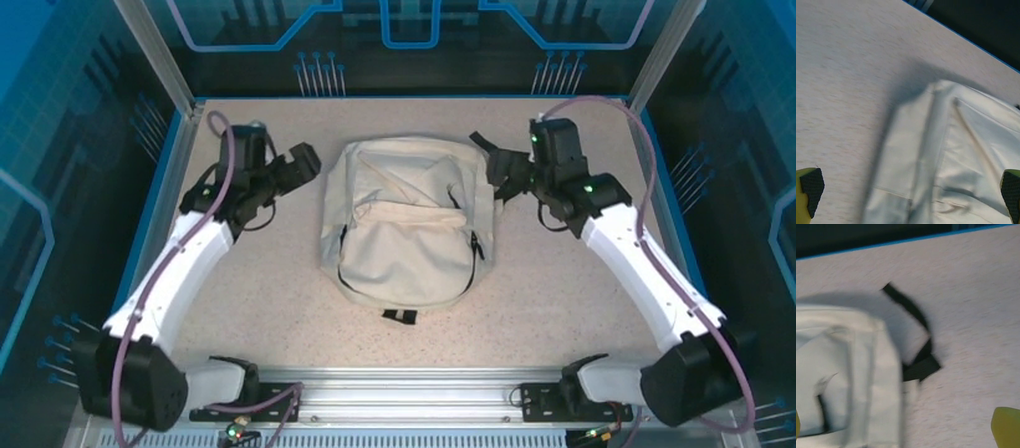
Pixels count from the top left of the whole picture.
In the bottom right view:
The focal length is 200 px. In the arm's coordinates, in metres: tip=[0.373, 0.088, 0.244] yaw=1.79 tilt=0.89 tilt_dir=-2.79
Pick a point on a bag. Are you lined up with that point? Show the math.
Bag: at (797, 358)
Going straight down, the gripper lands at: (918, 427)
Gap right in the image ≈ -0.153 m
Gap up in the image ≈ 0.085 m
Image right, in the arm's axes = (cos(yaw), sin(yaw)) = (cos(1.79), sin(1.79)) = (-0.217, 0.976)
Image up, in the arm's axes = (-sin(yaw), cos(yaw)) = (-0.976, -0.217)
Move = gap right * image right + gap up * image up = -0.153 * (-0.217, 0.976) + 0.085 * (-0.976, -0.217) = (-0.050, -0.168) m
Target = tip + move = (0.373, 0.088) + (-0.050, -0.168) = (0.323, -0.080) m
Distance to move = sqrt((-0.050)^2 + (-0.168)^2) = 0.175 m
Lined up (within 0.02 m)? 0.175 >= 0.02, so no
